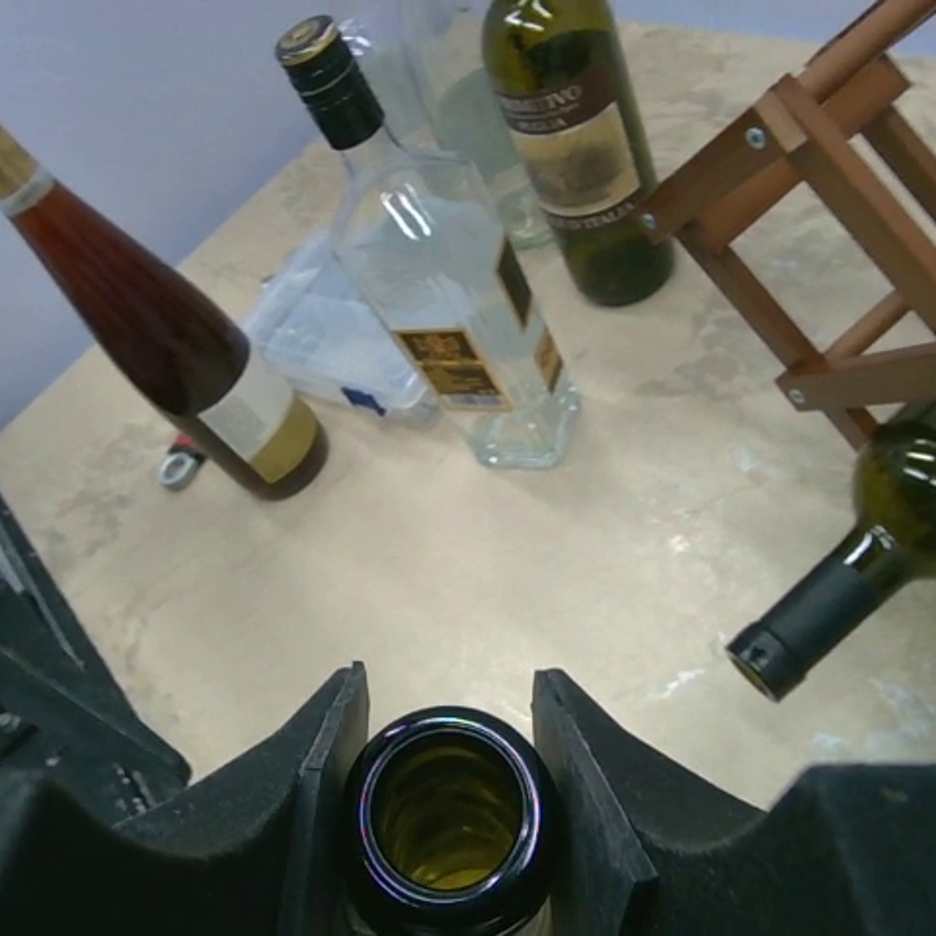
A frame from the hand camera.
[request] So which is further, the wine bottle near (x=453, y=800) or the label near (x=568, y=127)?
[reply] the label
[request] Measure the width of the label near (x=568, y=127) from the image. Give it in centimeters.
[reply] 6.1 cm
